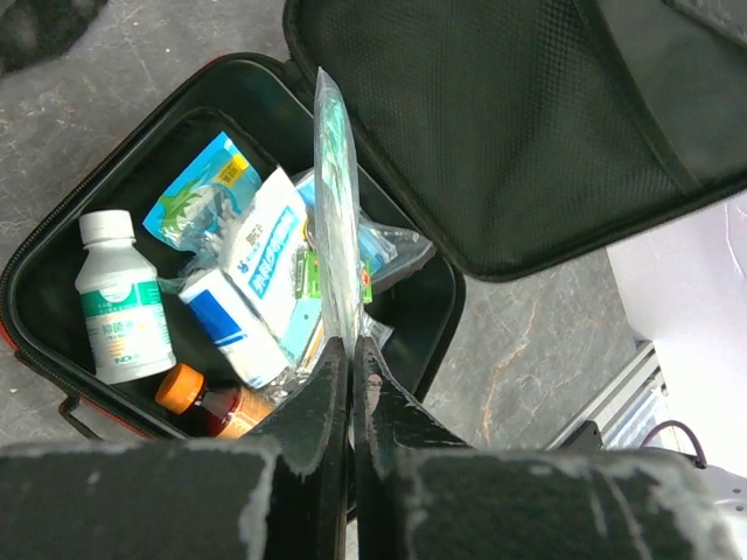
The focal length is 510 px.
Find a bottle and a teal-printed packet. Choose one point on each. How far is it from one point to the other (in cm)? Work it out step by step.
Bottle: pixel (118, 274), depth ~ 28.8 cm
Teal-printed packet: pixel (207, 197), depth ~ 34.9 cm
Gap in the image plane ~ 6.3 cm
Depth gap = 34.9 - 28.8 = 6.1 cm
Straight-line distance = sqrt(gap in the image plane**2 + depth gap**2) = sqrt(6.3**2 + 6.1**2) = 8.8 cm
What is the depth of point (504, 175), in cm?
33.8
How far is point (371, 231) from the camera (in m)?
0.40
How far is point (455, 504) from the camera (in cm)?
3.1
